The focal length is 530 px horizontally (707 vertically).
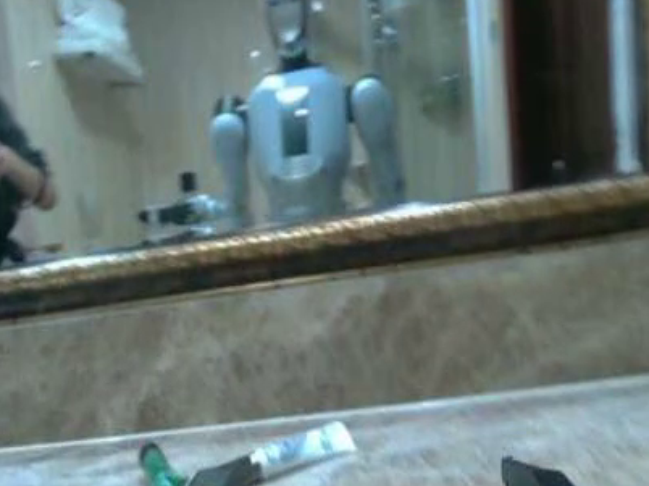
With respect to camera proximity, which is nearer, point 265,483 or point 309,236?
point 265,483

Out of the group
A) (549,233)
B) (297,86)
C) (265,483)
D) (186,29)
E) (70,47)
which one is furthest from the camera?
(186,29)

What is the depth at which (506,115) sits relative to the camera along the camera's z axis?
159.7 centimetres

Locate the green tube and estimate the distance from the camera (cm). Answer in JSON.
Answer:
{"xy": [160, 470], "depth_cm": 51.5}

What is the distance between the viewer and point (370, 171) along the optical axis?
150.6cm

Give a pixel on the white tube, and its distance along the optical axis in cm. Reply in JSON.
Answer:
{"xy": [305, 449], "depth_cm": 51.6}

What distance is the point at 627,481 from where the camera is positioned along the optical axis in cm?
39.7

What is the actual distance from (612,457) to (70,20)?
2.651 meters

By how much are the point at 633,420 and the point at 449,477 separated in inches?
7.89

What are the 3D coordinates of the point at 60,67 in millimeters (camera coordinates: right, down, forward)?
(-1206, -597, 2503)

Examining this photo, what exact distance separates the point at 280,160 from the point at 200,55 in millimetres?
1836

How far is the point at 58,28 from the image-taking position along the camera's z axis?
249.2 cm

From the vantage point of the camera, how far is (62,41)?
97.80 inches

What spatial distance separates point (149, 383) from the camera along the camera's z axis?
26.38 inches

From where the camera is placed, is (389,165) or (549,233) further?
(389,165)

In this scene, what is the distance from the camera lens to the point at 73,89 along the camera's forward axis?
8.468 feet

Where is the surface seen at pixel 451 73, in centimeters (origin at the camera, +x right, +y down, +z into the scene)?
(62.6, -62.2, 261.2)

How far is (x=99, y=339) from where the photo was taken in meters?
0.677

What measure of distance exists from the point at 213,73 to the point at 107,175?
737mm
